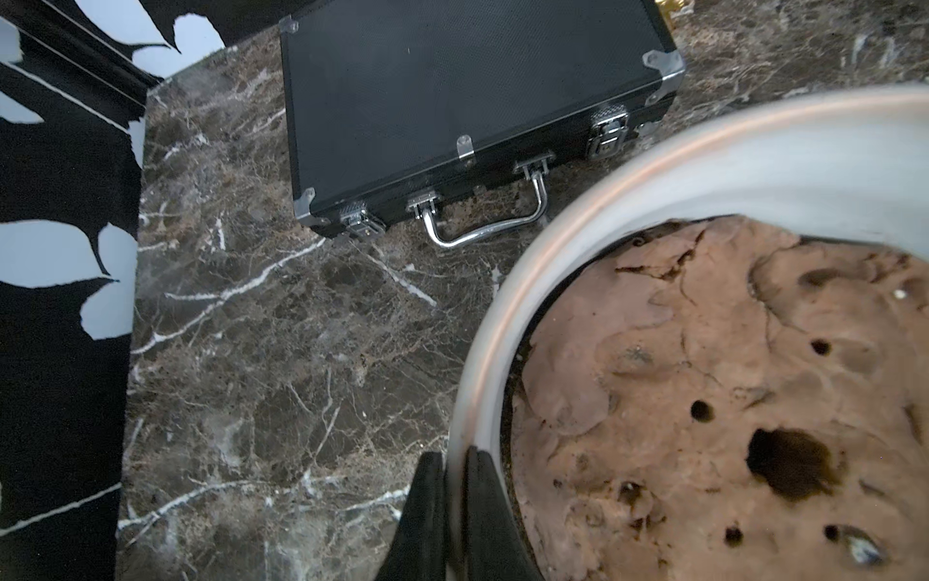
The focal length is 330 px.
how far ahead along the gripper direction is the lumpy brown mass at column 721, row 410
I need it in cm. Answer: About 1.6 cm.
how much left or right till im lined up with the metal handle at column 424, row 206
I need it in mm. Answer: 27 mm left.
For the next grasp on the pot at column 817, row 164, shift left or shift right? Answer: Right.
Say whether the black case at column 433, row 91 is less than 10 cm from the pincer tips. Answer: No.
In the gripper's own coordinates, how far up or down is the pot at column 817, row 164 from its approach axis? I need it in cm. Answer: 7.3 cm up.
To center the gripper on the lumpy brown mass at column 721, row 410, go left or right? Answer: Right.
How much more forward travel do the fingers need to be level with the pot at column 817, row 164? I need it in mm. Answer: About 41 mm.
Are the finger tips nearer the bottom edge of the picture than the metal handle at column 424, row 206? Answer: Yes.
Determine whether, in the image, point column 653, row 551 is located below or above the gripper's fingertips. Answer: Below.
